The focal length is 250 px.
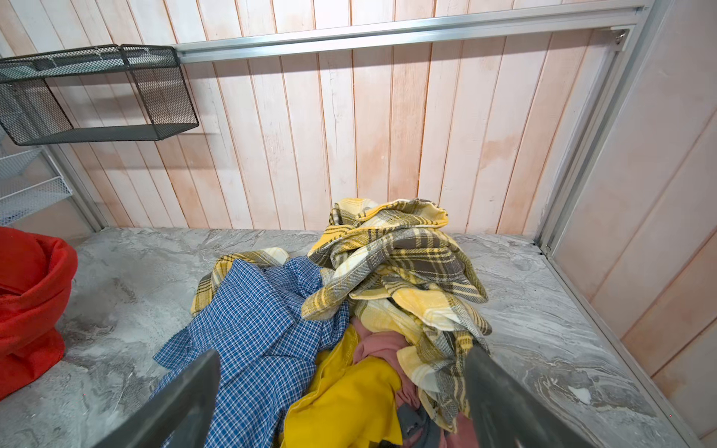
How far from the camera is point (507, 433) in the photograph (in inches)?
2.90

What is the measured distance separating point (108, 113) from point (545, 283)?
0.98 meters

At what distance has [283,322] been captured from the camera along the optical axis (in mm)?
300

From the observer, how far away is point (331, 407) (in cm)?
22.1

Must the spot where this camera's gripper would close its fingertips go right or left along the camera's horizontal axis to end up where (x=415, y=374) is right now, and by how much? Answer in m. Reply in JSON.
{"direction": "right", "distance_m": 0.070}

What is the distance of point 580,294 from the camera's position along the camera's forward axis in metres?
0.48

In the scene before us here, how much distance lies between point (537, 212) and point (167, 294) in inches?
31.04

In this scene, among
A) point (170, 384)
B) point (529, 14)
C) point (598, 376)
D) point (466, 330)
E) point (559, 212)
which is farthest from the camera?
point (559, 212)

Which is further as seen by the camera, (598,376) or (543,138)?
(543,138)

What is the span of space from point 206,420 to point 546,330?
1.547 ft

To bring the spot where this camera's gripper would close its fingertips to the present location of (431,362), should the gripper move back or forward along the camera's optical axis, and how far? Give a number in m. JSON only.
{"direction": "forward", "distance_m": 0.139}

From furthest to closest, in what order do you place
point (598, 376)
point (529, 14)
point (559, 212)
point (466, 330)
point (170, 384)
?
point (559, 212) > point (529, 14) > point (598, 376) > point (466, 330) > point (170, 384)

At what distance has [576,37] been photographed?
1.312ft

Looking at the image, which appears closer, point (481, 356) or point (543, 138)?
point (481, 356)

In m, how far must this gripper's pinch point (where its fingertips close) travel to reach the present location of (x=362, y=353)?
0.21

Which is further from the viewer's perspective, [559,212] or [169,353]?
[559,212]

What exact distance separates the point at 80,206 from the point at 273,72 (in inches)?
26.53

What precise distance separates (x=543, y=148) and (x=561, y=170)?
0.184ft

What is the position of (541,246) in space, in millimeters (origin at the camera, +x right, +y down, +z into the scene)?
(441, 55, 551)

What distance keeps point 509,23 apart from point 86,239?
3.430ft

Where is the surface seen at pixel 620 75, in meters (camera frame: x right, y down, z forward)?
(0.423, -0.204, 0.379)

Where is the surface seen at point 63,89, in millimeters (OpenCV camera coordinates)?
(-638, -280, 571)

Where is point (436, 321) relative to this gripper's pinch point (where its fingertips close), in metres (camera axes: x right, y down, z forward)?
(0.087, 0.037, 0.134)

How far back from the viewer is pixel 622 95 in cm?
38.8

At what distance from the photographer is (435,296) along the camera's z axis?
0.24m

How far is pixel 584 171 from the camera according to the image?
45.8 centimetres
